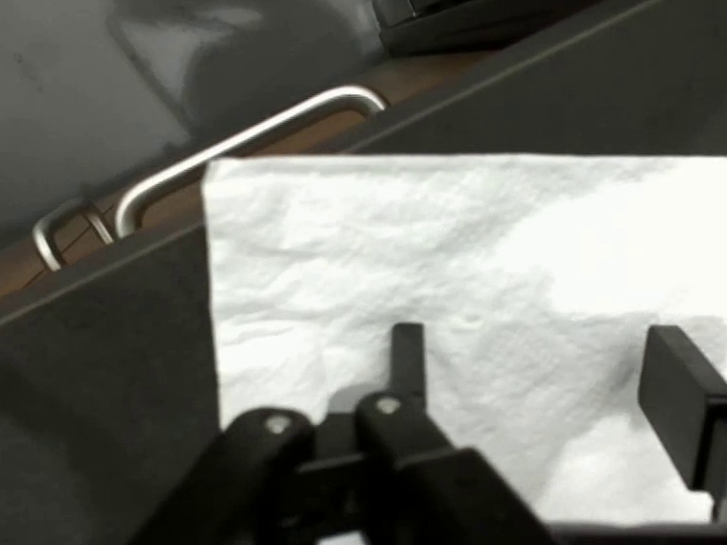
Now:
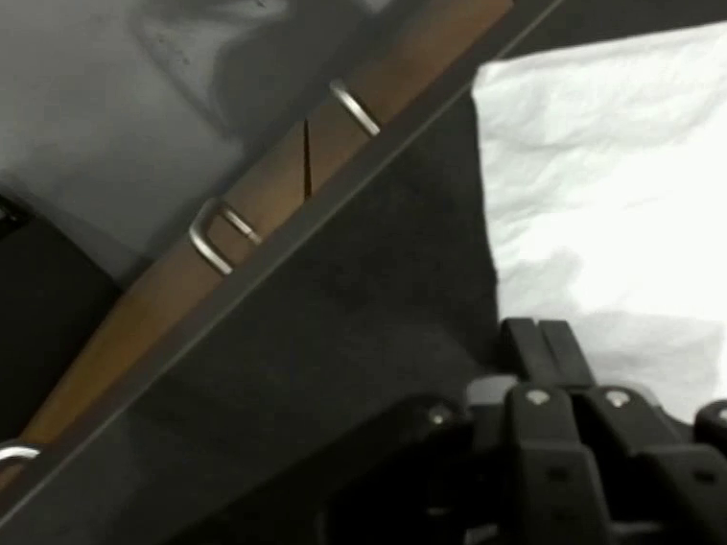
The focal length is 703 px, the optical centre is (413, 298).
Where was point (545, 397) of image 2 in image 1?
on the gripper
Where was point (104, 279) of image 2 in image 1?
out of view
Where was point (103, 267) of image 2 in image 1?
out of view
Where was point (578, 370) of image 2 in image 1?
on the gripper
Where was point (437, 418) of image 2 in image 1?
on the gripper
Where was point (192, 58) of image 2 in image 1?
[48, 87]
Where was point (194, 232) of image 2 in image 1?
out of view
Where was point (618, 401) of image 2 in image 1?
on the gripper
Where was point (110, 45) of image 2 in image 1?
out of view
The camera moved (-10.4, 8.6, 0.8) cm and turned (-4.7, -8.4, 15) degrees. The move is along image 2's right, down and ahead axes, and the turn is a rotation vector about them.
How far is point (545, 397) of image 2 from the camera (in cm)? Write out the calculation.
Match in image 1: it moves with the camera, so can't triangulate
Depth ≈ 12.7 cm
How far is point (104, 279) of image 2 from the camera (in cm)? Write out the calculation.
Match in image 1: out of view, so can't triangulate
Depth ≈ 98.9 cm
